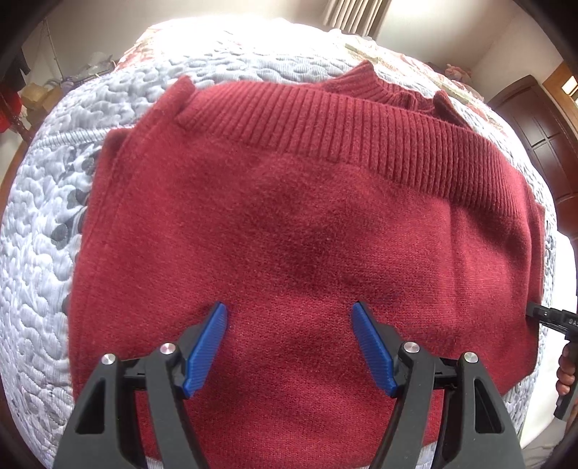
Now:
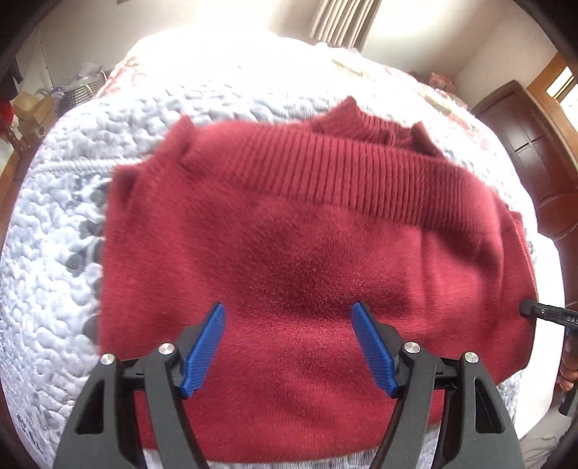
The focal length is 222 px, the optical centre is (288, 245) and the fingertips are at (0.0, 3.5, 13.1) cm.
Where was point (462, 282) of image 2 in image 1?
[492, 269]
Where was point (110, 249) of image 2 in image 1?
[91, 214]
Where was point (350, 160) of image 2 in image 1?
[370, 119]
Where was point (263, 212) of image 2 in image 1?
[266, 170]
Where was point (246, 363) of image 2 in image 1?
[236, 357]
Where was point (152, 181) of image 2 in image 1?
[141, 138]
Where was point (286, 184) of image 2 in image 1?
[295, 140]
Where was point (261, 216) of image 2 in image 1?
[264, 174]
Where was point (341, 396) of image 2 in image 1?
[353, 401]
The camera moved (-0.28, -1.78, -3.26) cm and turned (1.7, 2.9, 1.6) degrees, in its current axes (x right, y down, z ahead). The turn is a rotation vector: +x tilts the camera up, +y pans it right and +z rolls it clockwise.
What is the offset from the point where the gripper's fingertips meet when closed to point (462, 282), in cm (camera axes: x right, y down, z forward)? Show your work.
Same point in image 1: (492, 269)
Lens distortion: too large to triangulate
Depth ~ 17.9 cm
Right of the camera ~ 18.4 cm
Down from the camera ~ 3.8 cm
Offset = (right, down, depth) - fingertips = (18.4, 3.8, 17.9) - (0.0, 3.5, 13.1) = (18.4, 0.3, 4.8) cm
If I closed now, would that point be between the fingertips? no
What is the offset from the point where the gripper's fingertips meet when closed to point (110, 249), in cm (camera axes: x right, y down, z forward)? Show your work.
Same point in image 1: (91, 214)
Lens distortion: too large to triangulate
Depth ~ 13.6 cm
Right of the camera ~ -14.4 cm
Down from the camera ~ 0.3 cm
Offset = (right, down, depth) - fingertips = (-14.4, 0.3, 13.6) - (0.0, 3.5, 13.1) = (-14.4, -3.2, 0.5) cm
If I closed now, would that point be between the fingertips? no
